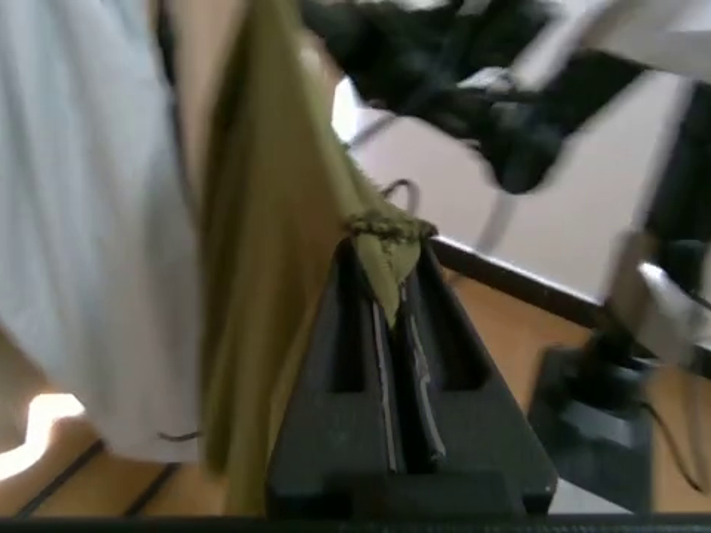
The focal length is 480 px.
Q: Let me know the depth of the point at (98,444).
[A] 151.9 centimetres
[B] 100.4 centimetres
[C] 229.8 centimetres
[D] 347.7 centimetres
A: B
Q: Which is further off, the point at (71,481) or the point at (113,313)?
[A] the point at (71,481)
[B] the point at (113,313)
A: A
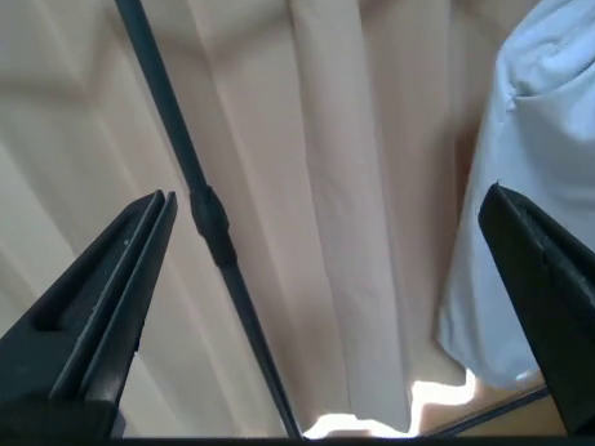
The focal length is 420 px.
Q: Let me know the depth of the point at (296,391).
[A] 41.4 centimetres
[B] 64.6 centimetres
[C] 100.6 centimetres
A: C
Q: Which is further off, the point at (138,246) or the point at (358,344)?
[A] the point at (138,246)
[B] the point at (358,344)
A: B
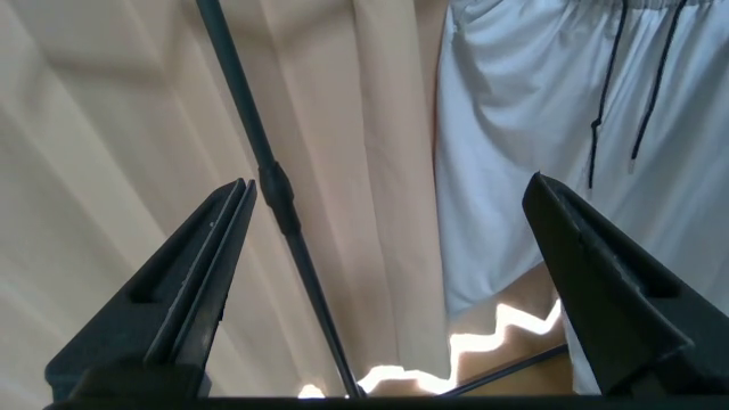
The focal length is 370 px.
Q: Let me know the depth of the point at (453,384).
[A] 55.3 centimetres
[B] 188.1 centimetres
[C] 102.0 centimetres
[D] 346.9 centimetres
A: C
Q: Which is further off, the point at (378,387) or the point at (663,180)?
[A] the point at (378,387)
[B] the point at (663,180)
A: A
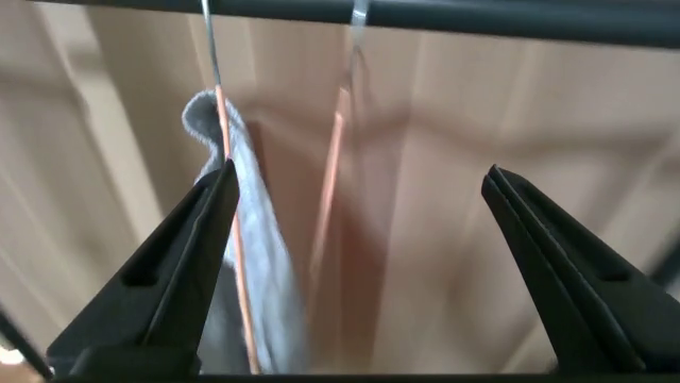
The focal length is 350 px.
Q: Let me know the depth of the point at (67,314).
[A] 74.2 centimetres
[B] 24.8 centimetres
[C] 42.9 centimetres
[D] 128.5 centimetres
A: A
